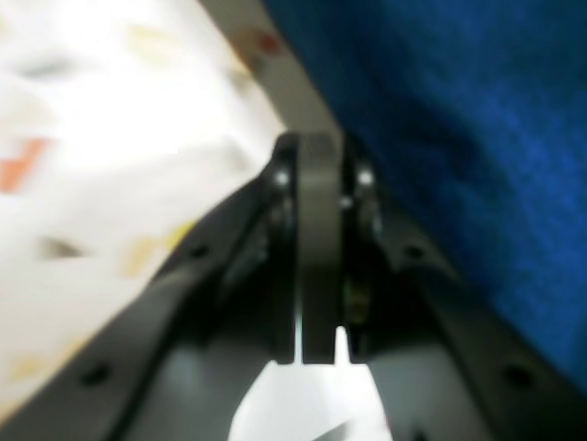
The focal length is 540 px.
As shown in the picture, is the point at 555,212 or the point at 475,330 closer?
the point at 475,330

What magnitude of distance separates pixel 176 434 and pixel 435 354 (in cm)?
3.6

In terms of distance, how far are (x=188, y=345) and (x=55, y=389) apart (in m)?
0.02

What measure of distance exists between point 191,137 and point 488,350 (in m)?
0.09

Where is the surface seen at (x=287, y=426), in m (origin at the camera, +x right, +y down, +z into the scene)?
(-0.001, 0.048, 0.129)

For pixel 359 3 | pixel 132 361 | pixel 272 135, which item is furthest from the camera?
pixel 272 135

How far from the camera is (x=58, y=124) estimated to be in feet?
0.39

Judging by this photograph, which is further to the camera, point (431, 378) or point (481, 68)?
point (481, 68)

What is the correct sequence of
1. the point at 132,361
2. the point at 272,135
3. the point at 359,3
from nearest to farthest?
the point at 132,361 → the point at 359,3 → the point at 272,135

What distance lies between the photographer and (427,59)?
113 millimetres

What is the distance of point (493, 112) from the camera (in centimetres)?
11.8

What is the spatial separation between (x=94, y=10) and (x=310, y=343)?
0.09 metres

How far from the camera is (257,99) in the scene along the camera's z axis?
0.14 meters

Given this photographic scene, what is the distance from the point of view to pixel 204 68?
131mm

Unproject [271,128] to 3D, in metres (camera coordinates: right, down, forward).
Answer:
(-0.005, -0.023, 0.135)

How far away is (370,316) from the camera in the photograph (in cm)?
9.7

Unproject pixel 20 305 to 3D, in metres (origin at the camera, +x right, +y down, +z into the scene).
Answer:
(-0.056, 0.018, 0.114)

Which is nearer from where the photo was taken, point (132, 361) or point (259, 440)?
point (132, 361)

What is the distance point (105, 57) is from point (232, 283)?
0.07 metres

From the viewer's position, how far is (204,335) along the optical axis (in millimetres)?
80

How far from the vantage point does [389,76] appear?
0.383 feet

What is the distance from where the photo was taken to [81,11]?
123 millimetres
